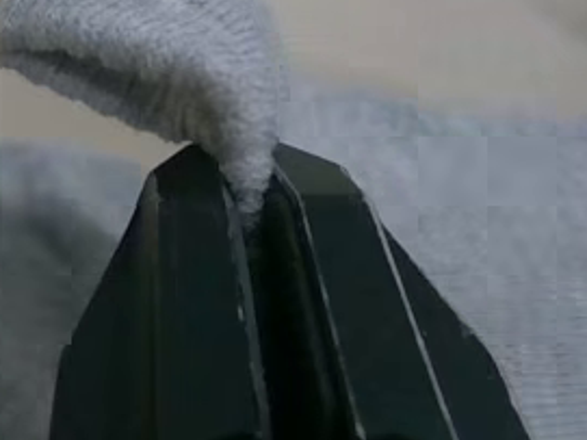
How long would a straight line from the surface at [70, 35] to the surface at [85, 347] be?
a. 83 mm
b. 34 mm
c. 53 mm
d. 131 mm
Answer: b. 34 mm
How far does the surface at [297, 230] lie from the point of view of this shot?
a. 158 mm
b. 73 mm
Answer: b. 73 mm
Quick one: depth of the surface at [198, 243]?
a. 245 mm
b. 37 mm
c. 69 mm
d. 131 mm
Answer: c. 69 mm
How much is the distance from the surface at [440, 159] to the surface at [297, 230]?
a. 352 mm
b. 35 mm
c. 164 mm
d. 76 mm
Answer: d. 76 mm
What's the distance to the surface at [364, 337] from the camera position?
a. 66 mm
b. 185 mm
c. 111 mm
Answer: a. 66 mm
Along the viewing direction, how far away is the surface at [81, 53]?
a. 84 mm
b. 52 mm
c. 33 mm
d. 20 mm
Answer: a. 84 mm
